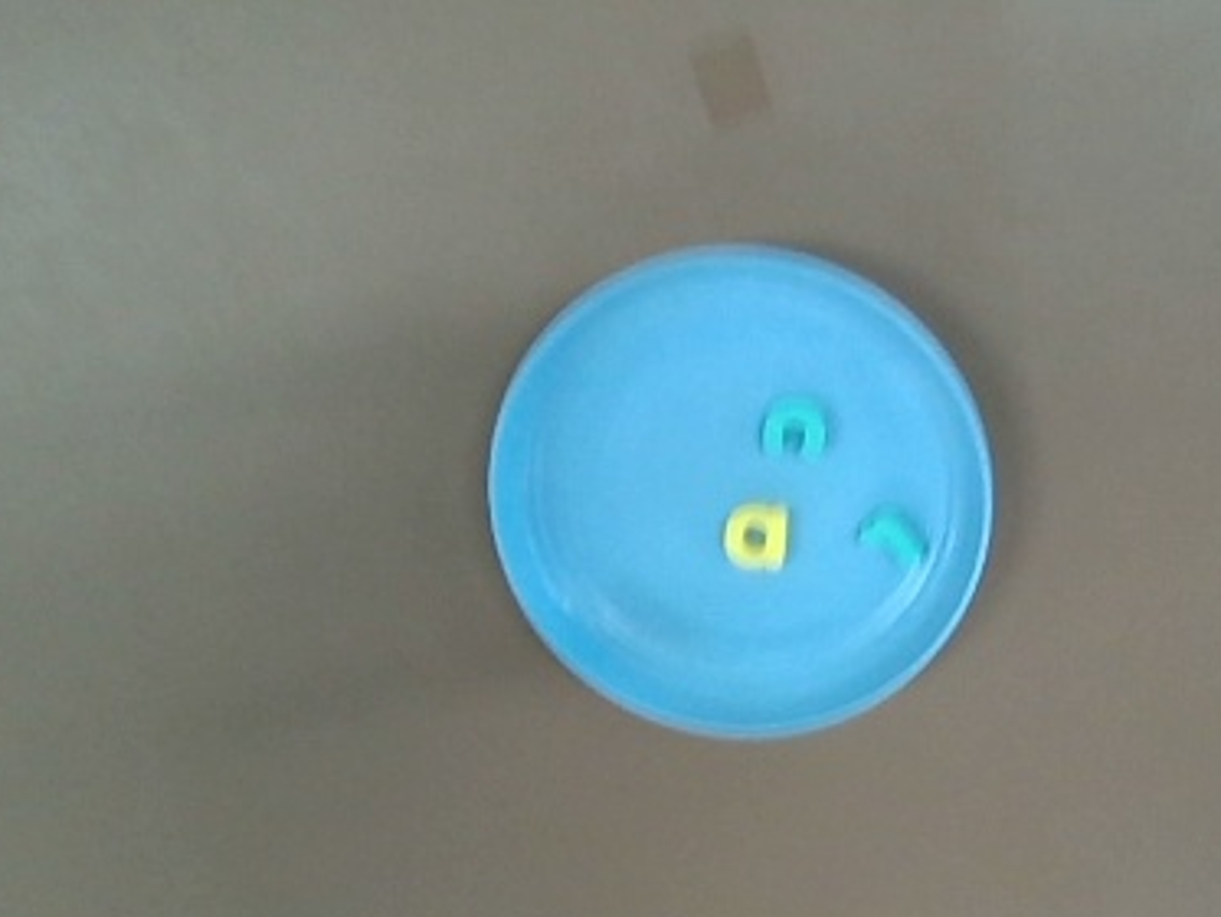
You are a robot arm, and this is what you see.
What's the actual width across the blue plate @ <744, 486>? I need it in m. 0.196 meters
